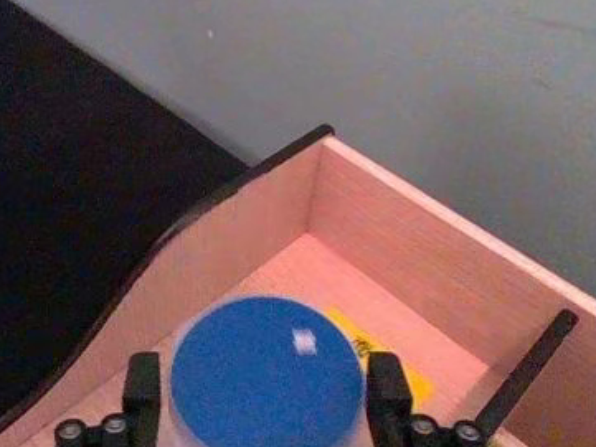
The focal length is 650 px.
Please compute the straight-line distance between the surface at (273, 108) and the blue-lidded jar at (266, 380). Measure in inches. Number only.
11.1

Estimate how far the surface at (236, 155) lies from the surface at (474, 322) in the physical scene. Measure in inches. Number only.
10.1

What's the spatial distance between the surface at (463, 75) and the surface at (431, 350)? Measure in inches. Number only.
5.2

Find the depth of the surface at (431, 350). Measure in inches. Number only.
10.3

How far from the camera would you say the blue-lidded jar at (266, 380) is? Measure in inches. Number only.
6.1

